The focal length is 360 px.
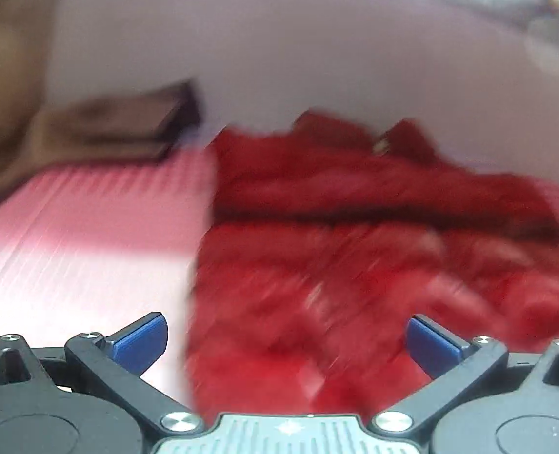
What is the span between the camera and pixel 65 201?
427mm

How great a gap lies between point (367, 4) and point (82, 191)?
519 millimetres

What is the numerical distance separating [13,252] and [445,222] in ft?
1.60

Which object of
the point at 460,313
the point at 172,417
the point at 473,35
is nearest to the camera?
the point at 172,417

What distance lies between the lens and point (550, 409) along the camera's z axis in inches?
2.09

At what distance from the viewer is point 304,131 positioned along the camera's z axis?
524mm

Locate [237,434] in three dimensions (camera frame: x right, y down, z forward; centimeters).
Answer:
(-0.8, 3.7, 5.8)

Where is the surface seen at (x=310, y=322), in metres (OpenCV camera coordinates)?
(0.022, 0.069, 0.262)

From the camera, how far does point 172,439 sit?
0.185 ft

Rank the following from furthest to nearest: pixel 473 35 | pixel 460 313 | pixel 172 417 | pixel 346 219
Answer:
pixel 473 35 > pixel 346 219 > pixel 460 313 > pixel 172 417

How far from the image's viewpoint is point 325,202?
0.39m

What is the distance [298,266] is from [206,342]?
10.9 centimetres

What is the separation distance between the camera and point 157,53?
1.911 ft

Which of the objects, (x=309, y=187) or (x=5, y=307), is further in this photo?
(x=309, y=187)

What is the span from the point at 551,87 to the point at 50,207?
0.86 meters

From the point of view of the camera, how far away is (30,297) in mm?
280

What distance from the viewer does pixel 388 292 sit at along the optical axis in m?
0.28

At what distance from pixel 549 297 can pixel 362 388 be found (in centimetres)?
22.7

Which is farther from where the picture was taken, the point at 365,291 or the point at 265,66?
the point at 265,66

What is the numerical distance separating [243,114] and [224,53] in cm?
11.5

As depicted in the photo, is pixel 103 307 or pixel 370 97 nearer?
pixel 103 307

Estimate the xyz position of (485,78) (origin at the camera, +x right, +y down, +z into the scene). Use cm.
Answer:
(36.6, -26.7, 55.0)

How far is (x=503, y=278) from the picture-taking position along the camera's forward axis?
0.31 metres
